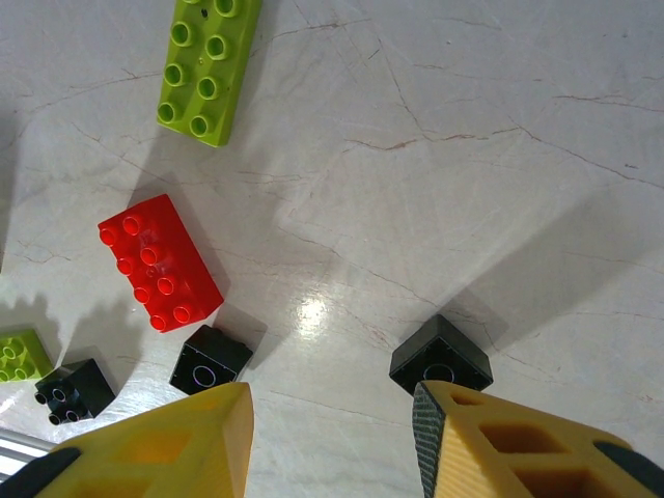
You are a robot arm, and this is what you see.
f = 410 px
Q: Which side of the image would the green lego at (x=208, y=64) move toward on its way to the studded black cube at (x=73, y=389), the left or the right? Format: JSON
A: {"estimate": "left"}
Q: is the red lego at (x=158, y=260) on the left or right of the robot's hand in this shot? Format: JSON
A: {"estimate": "left"}
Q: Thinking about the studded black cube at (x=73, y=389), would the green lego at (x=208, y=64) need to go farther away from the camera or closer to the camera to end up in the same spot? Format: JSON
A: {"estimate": "farther"}
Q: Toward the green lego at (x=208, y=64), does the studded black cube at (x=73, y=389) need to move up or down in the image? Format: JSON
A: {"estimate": "up"}
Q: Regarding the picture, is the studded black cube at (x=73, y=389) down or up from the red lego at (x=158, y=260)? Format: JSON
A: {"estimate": "down"}
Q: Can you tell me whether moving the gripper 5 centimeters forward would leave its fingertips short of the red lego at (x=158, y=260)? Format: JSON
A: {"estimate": true}
